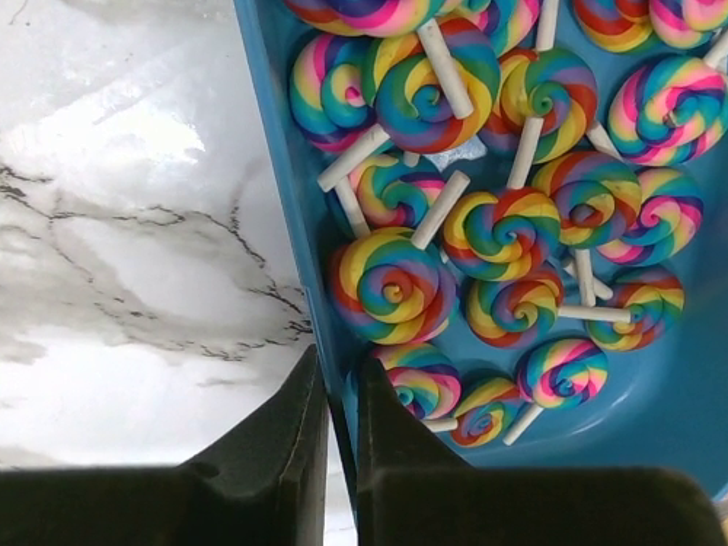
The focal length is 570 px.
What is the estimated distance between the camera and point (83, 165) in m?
0.127

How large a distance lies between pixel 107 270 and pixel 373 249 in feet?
0.220

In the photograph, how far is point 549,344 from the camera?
0.155 meters

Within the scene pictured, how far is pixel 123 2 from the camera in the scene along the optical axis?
112mm

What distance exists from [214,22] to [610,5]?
0.078m

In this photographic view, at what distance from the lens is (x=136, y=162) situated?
0.128m

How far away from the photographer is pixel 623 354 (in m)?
0.162

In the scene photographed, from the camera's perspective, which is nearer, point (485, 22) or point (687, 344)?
point (485, 22)

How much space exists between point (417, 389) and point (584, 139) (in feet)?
0.242

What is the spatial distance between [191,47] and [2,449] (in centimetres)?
13.0

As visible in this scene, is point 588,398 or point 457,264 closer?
point 457,264

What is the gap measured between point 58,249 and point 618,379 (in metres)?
0.155

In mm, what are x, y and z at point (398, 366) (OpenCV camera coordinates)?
(9, 24, 147)

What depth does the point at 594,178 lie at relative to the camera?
126 millimetres

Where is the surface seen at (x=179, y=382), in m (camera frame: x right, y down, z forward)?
(-0.052, 0.031, 0.161)

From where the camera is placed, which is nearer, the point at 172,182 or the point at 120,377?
the point at 172,182

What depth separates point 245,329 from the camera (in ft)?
0.506

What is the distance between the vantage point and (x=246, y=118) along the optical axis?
126 millimetres

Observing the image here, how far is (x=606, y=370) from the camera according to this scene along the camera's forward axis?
160mm

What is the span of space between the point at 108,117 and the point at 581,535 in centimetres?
12.3

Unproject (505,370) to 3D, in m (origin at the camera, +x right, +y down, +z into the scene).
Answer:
(0.041, 0.028, 0.161)

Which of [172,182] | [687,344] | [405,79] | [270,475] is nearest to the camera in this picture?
[270,475]

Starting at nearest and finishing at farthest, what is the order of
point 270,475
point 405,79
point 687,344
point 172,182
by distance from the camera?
point 270,475
point 405,79
point 172,182
point 687,344
